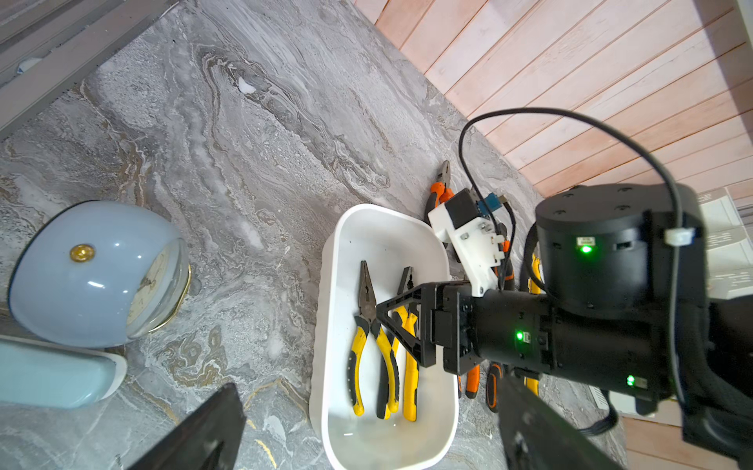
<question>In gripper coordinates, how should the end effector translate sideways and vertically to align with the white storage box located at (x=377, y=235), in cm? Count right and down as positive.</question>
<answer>[1.0, 6.2]</answer>
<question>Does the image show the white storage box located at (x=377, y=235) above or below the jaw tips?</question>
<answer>above</answer>
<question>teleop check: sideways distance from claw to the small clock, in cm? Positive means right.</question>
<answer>-14.8</answer>
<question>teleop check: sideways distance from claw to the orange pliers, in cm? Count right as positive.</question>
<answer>11.2</answer>
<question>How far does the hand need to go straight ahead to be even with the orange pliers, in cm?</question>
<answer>36.0</answer>
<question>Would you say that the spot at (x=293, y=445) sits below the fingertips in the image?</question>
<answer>yes</answer>
